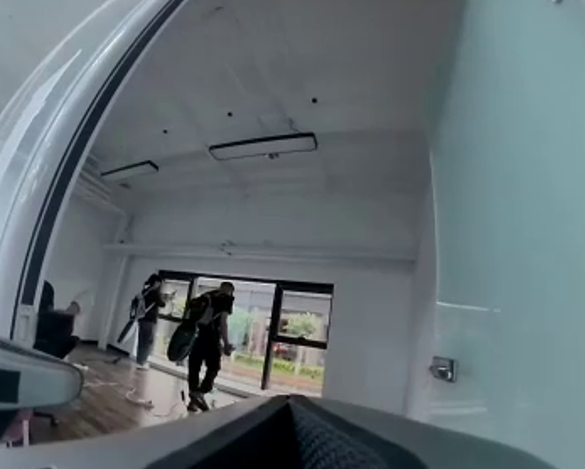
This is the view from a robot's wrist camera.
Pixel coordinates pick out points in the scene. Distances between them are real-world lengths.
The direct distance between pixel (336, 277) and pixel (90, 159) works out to 16.5 feet.
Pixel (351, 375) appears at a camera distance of 9.5 feet.
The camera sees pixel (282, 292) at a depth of 12.7 feet.
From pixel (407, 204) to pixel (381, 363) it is 7.0 feet.
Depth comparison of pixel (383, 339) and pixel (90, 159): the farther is pixel (90, 159).
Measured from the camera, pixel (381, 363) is 9.4 feet away.
